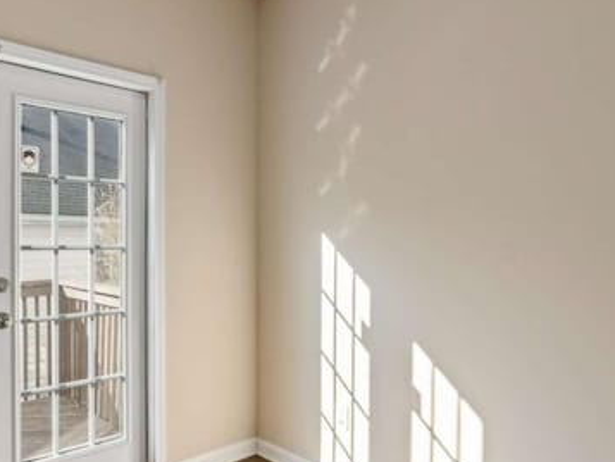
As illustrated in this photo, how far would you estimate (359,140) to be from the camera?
265 cm

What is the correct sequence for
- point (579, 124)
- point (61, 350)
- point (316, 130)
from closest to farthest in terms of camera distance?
point (579, 124), point (61, 350), point (316, 130)

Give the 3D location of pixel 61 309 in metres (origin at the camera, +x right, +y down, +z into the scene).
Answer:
(-1.15, 0.37, 2.43)

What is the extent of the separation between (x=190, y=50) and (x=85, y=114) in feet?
2.27

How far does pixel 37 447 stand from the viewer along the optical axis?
2332 mm

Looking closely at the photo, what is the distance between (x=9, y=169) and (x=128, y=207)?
23.2 inches

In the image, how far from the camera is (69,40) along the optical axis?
2.38m

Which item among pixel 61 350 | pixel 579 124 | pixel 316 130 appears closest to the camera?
pixel 579 124

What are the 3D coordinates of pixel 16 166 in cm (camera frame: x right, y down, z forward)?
(-126, -28, 225)

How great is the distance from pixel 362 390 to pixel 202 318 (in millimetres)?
936

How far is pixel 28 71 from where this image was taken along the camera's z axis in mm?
2297

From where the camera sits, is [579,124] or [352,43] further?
[352,43]

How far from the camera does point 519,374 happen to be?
82.4 inches

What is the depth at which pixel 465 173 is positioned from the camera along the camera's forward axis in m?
2.26

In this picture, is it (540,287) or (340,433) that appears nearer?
(540,287)

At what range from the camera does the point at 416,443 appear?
2.41 metres

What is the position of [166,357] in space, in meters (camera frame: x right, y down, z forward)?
(-0.74, 0.66, 2.74)

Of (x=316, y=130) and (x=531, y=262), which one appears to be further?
(x=316, y=130)

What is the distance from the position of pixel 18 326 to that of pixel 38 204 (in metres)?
0.55

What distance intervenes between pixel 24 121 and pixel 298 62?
1.42 metres

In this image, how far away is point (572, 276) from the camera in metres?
1.98

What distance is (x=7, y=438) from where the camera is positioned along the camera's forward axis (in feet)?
7.28

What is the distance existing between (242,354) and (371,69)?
5.58 ft
